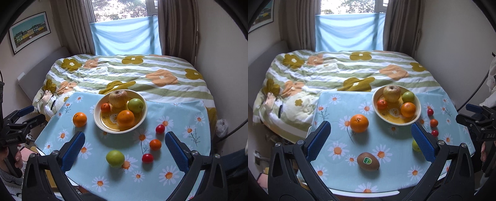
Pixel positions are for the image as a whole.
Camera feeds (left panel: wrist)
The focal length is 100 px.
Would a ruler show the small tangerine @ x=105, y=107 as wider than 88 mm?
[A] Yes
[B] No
B
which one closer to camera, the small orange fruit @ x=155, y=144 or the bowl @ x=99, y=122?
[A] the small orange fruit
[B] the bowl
A
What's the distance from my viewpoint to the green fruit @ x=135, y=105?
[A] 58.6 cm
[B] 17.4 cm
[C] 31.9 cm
C
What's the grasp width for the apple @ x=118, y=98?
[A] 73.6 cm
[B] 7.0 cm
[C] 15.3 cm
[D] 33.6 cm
B
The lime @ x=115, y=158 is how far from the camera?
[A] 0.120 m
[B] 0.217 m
B
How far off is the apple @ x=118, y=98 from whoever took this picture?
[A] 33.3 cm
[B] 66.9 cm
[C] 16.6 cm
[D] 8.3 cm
A
